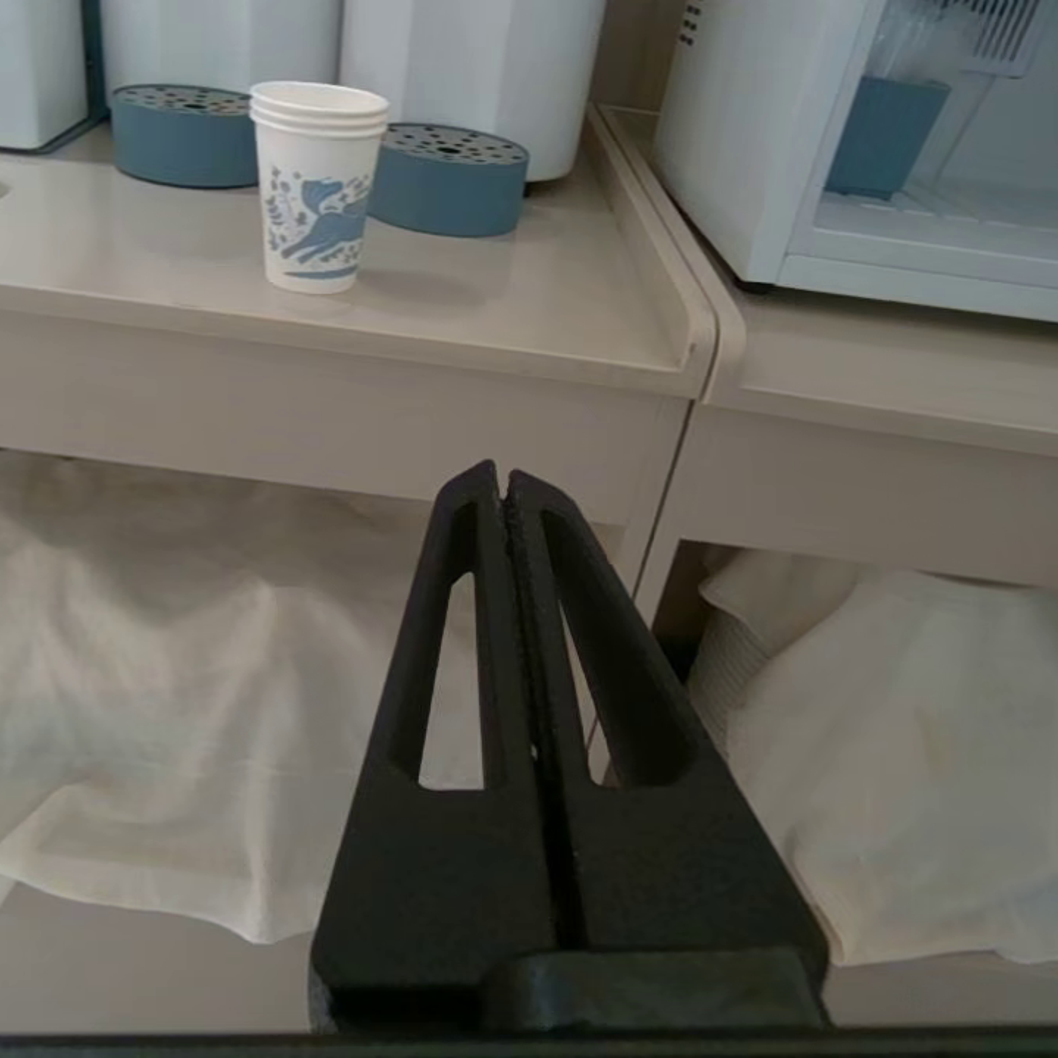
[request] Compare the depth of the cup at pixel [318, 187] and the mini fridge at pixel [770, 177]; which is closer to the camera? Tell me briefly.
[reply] Going with the cup.
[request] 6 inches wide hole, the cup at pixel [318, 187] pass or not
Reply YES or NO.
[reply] YES
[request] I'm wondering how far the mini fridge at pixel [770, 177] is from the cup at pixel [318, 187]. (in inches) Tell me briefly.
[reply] It's about 11 inches.
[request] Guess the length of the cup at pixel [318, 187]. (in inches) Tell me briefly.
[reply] My estimate is 4 inches.
